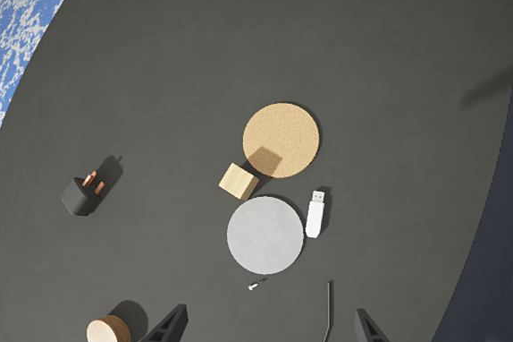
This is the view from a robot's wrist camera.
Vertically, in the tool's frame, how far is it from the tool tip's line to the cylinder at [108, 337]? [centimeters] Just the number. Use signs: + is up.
-15.4
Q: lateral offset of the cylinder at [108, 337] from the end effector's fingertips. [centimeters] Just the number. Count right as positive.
-22.2
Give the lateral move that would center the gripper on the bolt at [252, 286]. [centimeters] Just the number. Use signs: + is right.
-3.2
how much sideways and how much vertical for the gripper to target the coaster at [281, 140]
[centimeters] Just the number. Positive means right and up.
(+0.0, +7.7)
